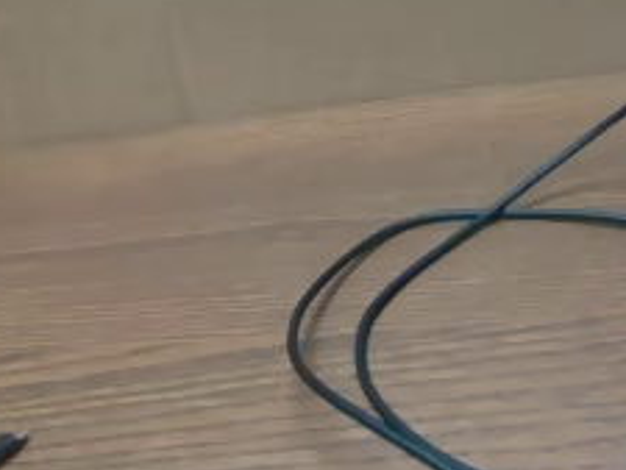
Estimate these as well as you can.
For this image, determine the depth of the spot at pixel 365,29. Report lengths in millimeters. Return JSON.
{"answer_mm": 608}
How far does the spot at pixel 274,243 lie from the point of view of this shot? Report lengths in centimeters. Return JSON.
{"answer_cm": 49.1}
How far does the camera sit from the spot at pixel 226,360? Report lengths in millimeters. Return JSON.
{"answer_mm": 413}
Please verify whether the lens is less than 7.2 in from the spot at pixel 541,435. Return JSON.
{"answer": false}
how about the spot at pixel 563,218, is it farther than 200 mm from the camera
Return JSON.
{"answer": true}
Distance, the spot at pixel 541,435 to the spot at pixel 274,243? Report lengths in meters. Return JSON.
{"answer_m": 0.189}
